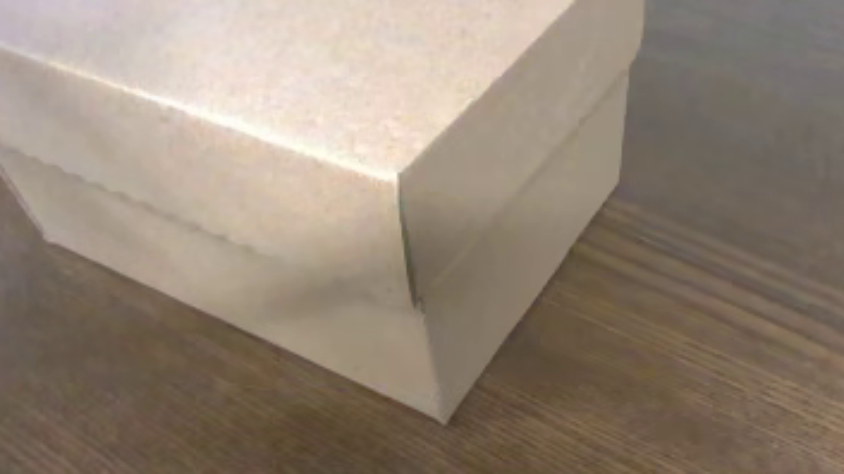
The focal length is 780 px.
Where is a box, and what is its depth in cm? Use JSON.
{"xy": [292, 111], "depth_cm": 18.4}
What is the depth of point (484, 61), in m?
0.192
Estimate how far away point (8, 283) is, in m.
0.301
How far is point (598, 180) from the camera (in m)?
0.293
